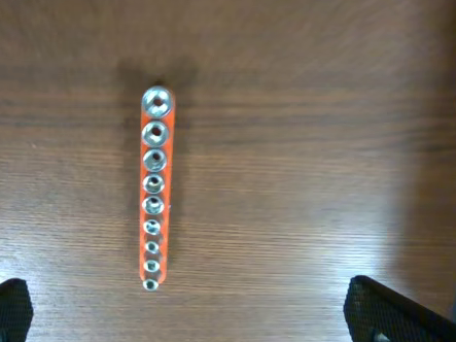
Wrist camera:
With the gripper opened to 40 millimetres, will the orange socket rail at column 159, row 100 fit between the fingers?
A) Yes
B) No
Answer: A
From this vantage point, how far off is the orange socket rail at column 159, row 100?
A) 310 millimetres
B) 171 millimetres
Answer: B
